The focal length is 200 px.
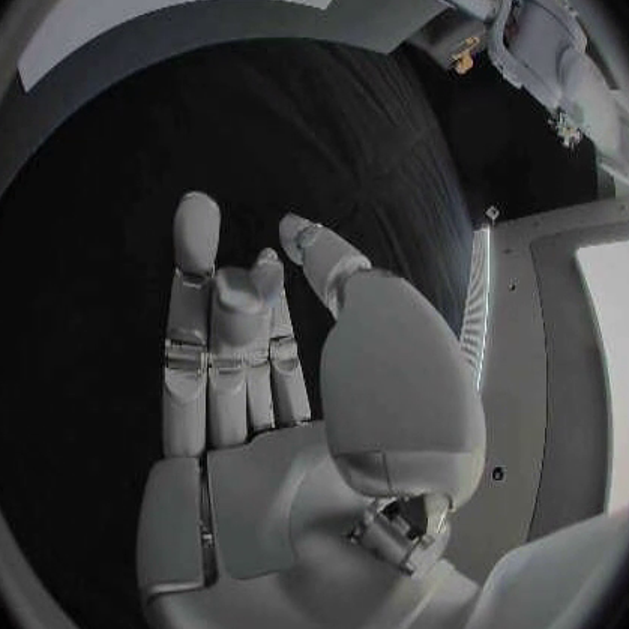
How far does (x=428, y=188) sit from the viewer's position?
1331 millimetres

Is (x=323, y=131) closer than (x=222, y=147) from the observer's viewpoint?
No

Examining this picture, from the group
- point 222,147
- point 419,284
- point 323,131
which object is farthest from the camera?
point 419,284

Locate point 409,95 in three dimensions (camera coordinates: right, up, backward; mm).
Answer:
(851, 1542, -1259)

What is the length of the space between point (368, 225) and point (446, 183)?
4.827 ft

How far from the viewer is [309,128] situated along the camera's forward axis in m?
0.70

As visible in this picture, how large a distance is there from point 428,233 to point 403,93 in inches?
39.49

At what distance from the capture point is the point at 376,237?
3.067ft

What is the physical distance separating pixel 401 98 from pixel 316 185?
4.221 feet

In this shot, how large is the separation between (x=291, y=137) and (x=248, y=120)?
0.18 meters

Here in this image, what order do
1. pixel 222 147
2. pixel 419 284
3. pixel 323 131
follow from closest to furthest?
1. pixel 222 147
2. pixel 323 131
3. pixel 419 284

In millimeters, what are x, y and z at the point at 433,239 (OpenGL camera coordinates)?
(901, 449, -1339)

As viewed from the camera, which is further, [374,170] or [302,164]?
[374,170]

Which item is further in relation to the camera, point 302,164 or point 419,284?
point 419,284

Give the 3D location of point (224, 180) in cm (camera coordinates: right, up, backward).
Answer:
(-26.9, 32.0, -51.6)

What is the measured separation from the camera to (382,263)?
0.96 m

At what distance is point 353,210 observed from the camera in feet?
2.76

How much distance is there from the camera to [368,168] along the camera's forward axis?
0.91 metres

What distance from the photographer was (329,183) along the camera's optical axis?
2.494 feet

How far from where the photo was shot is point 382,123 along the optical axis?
0.99 meters

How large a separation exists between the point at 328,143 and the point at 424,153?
1126 millimetres

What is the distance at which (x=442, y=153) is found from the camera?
160.7 cm

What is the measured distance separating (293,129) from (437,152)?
171.1 cm
